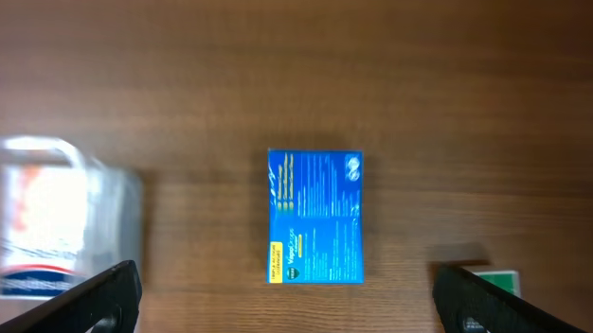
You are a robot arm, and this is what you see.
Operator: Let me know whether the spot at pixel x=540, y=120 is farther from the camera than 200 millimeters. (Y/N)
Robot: Y
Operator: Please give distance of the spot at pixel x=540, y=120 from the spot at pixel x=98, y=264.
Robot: 428 millimeters
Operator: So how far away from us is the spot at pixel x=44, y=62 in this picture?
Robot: 297 millimeters
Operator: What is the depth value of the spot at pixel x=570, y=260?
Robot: 292 millimeters
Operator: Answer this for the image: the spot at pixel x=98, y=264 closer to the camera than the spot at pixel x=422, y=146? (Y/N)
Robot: Y
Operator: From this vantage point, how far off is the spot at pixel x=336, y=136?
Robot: 297 millimeters
